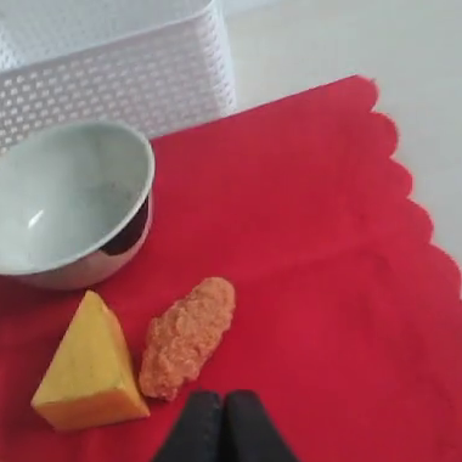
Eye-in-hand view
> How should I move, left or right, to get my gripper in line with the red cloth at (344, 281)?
right
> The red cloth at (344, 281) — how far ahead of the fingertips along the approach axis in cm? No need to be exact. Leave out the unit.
20
